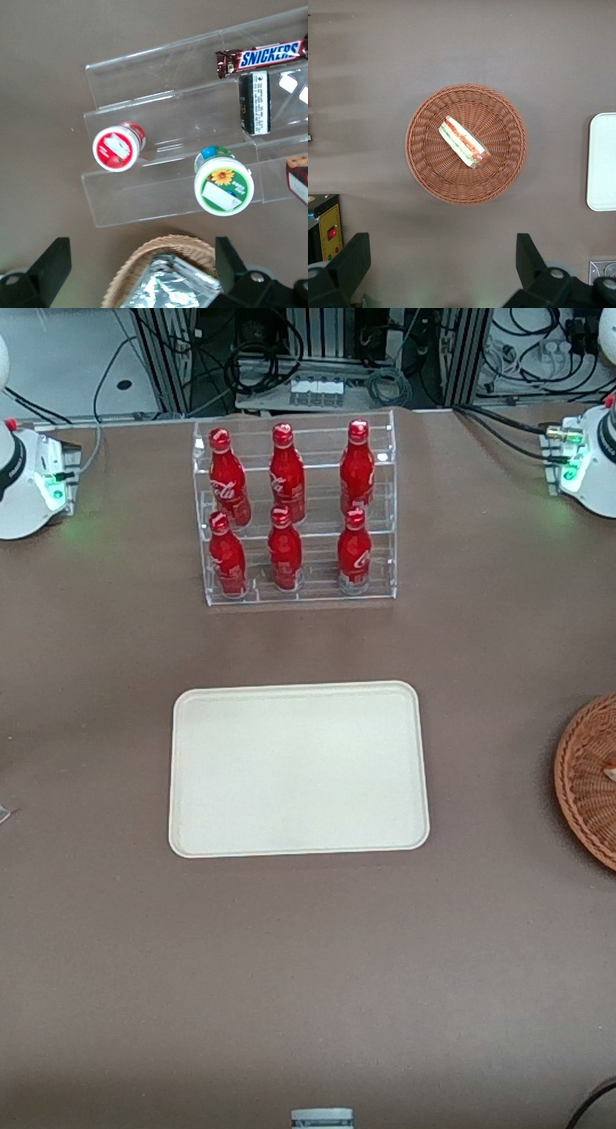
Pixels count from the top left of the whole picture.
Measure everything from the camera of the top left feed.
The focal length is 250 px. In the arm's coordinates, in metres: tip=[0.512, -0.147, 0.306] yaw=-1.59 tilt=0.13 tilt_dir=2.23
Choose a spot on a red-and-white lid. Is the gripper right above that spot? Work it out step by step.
Red-and-white lid: at (117, 148)
Going straight down, the gripper lands at: (171, 149)
Offset right in the picture ≈ -0.056 m
Offset up in the picture ≈ 0.031 m
Picture right, in the arm's axes = (cos(yaw), sin(yaw)) = (cos(-1.59), sin(-1.59)) = (-0.019, -1.000)
Picture up, in the arm's axes = (-sin(yaw), cos(yaw)) = (1.000, -0.019)
Move = offset right × picture right + offset up × picture up = -0.056 × (-0.019, -1.000) + 0.031 × (1.000, -0.019) = (0.032, 0.055) m
New position = tip + move = (0.512, -0.147) + (0.032, 0.055) = (0.544, -0.092) m
Distance to move = √(0.032² + 0.055²) = 0.064 m
Lined up (within 0.02 m)? 0.064 ≥ 0.02, so no
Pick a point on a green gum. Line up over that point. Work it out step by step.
Green gum: at (224, 183)
Going straight down, the gripper lands at: (171, 149)
Offset right in the picture ≈ 0.062 m
Offset up in the picture ≈ 0.009 m, ignoring height (the point only appears below the landing spot because of the viewpoint)
Picture right, in the arm's axes = (cos(yaw), sin(yaw)) = (cos(-1.59), sin(-1.59)) = (-0.019, -1.000)
Picture up, in the arm's axes = (-sin(yaw), cos(yaw)) = (1.000, -0.019)
Move = offset right × picture right + offset up × picture up = 0.062 × (-0.019, -1.000) + 0.009 × (1.000, -0.019) = (0.008, -0.062) m
New position = tip + move = (0.512, -0.147) + (0.008, -0.062) = (0.520, -0.209) m
Distance to move = √(0.008² + (-0.062)²) = 0.063 m
Already lined up (within 0.02 m)? 0.063 ≥ 0.02, so no
